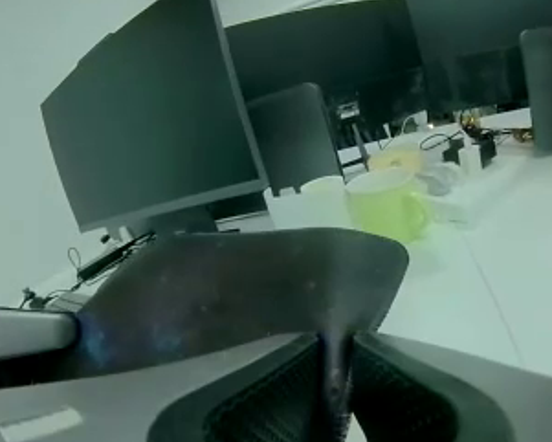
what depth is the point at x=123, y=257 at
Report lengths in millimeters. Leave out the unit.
710
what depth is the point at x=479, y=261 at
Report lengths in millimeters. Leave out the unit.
246
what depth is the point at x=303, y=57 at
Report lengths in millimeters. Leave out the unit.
644
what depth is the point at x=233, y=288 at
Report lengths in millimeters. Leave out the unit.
152
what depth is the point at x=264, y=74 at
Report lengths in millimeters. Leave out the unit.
649
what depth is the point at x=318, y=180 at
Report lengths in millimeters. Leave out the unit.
390
